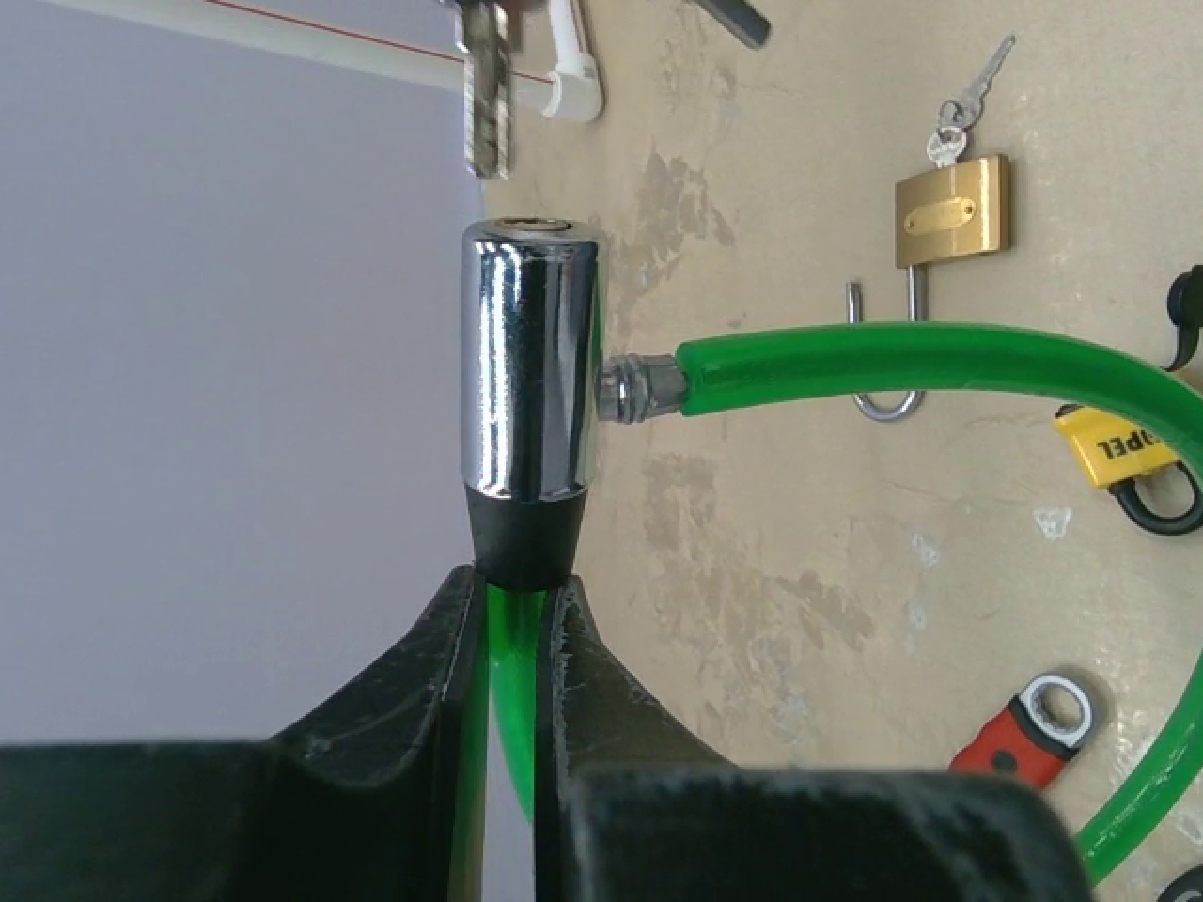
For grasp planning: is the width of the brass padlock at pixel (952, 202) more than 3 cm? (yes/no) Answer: Yes
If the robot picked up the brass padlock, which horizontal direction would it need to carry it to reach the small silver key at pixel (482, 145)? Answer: Left
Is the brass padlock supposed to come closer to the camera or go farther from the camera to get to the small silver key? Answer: Closer
